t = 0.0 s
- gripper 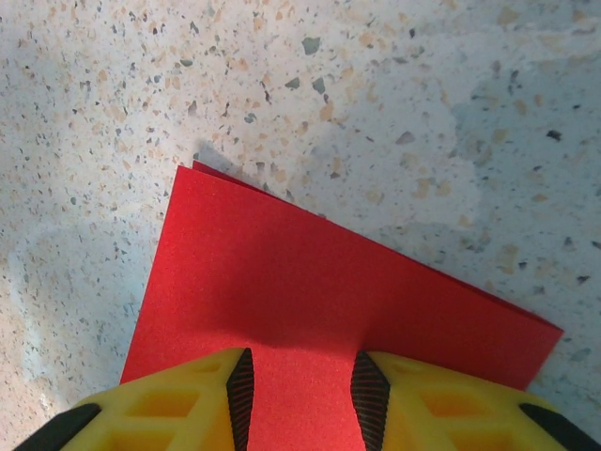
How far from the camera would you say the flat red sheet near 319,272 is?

9.1 centimeters.

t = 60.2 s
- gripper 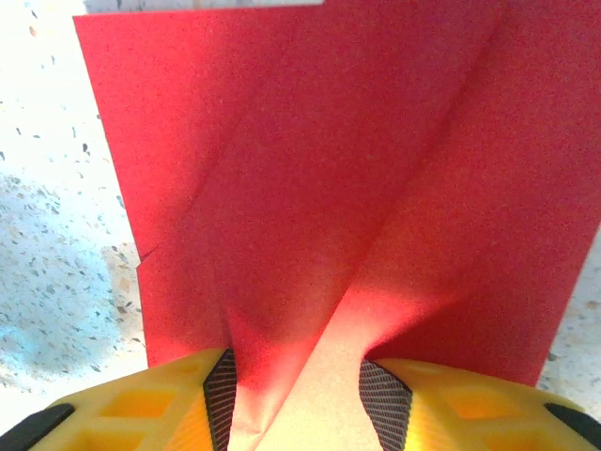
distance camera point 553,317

6.7 centimeters.

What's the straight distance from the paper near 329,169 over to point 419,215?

1.8 centimeters.

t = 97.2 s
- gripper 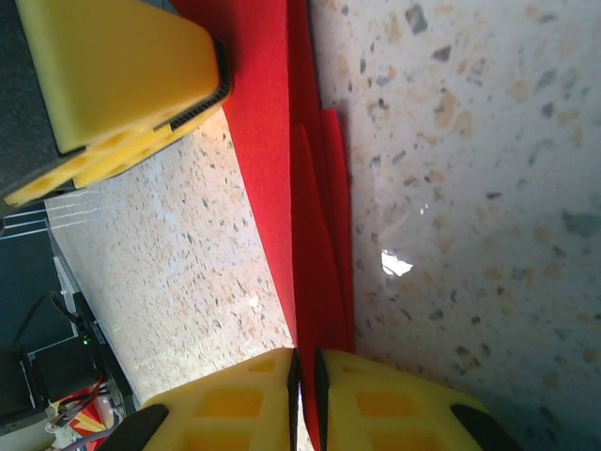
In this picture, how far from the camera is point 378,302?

8.3 centimeters.

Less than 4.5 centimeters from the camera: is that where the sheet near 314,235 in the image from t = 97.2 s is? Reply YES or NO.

NO.

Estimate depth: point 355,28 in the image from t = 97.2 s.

6.9 centimeters.

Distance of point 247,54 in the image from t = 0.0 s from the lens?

8.9 centimeters.

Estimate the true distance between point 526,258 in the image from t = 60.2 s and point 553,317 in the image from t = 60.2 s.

1.4 centimeters.

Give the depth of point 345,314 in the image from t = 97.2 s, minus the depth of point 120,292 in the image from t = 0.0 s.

-4.8 centimeters.

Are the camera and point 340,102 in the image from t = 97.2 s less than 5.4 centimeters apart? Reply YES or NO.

NO.

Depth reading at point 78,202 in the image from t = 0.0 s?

13.7 centimeters.

